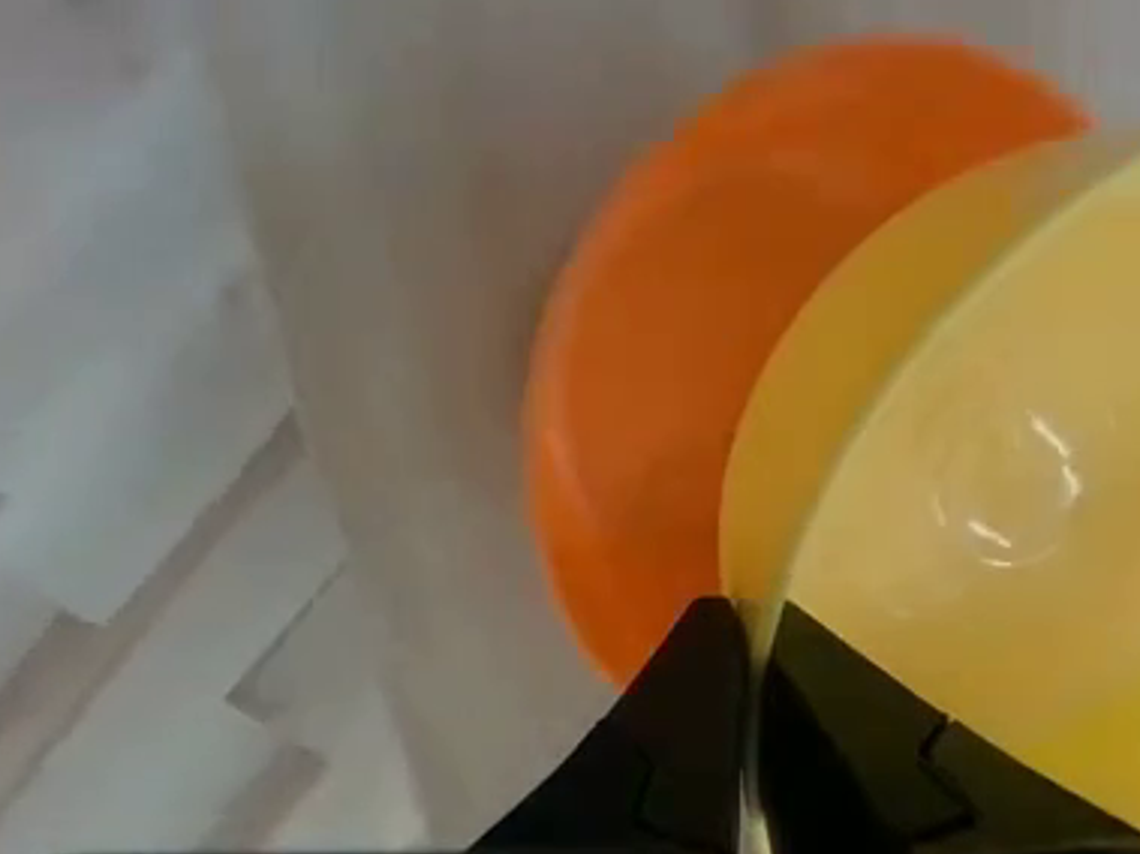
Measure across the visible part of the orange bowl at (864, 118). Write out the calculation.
Real size ≈ 8.9 cm
Edges: (540, 545), (942, 39)
Apparent size = √((942 - 540)² + (545 - 39)²) = 646 px
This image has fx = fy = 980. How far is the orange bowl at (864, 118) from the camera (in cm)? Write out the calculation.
Distance = focal length · real size / apparent size = 980 · 8.9 / 646 = 13.5 cm
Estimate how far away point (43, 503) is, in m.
0.287
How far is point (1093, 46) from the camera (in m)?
0.204
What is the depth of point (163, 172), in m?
0.275
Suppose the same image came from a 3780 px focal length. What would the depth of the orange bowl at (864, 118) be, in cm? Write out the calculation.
Distance = focal length · real size / apparent size = 3780 · 8.9 / 646 = 52.1 cm
